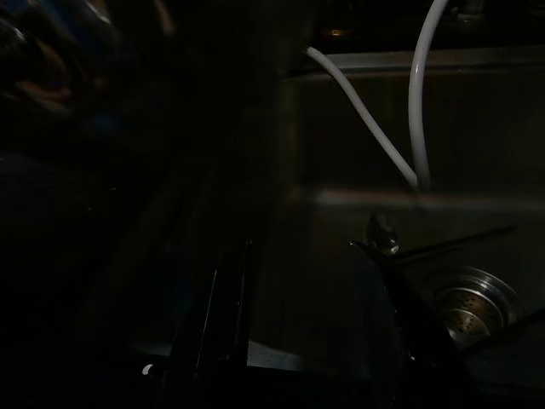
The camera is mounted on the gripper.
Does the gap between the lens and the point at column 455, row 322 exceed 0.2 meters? Yes
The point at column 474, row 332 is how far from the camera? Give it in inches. Around 14.6 inches
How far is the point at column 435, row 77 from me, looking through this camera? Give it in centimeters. Around 40.5 centimeters
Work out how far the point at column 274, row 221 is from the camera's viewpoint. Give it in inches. Around 18.1 inches
